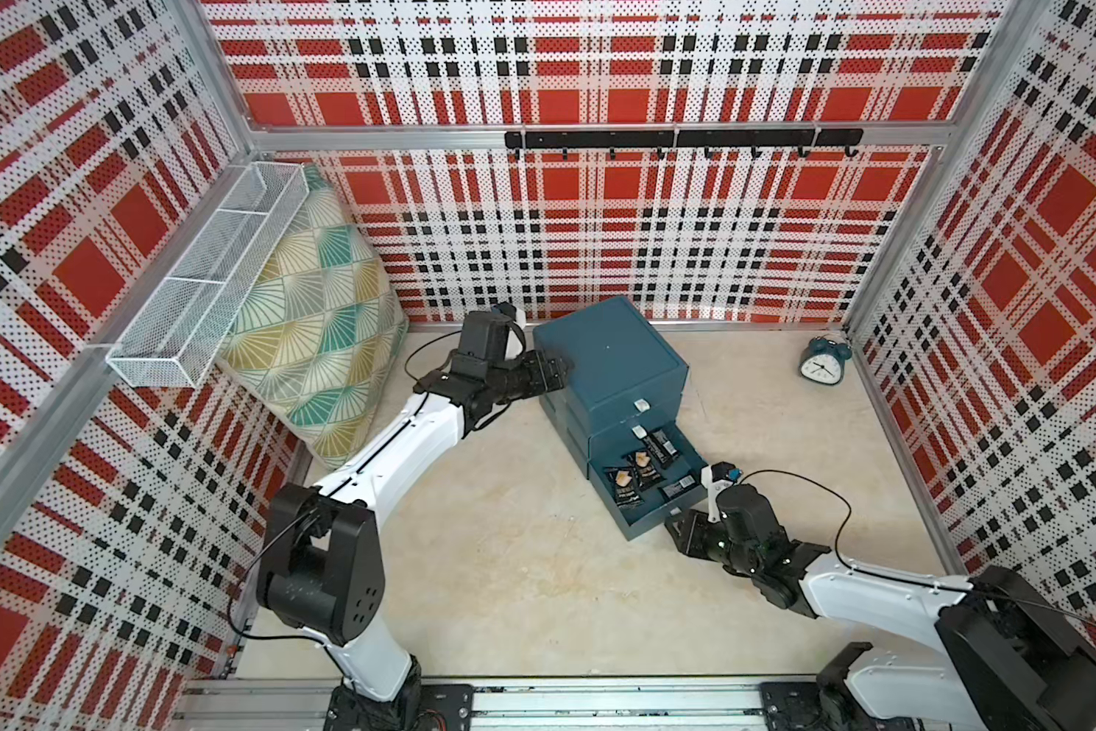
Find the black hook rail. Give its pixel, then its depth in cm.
(756, 139), 90.3 cm
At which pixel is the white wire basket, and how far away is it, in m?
(182, 327), 0.708 m
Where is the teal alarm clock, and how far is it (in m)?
(824, 359), 1.093 m
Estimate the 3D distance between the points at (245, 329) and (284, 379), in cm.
11.8
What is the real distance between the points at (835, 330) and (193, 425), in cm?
128.1
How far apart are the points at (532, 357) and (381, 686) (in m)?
0.446
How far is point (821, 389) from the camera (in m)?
1.126
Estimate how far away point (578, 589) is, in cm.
86.4
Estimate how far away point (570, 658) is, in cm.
80.6
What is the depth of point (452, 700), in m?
0.758
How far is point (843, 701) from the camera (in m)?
0.652
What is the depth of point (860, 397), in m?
1.122
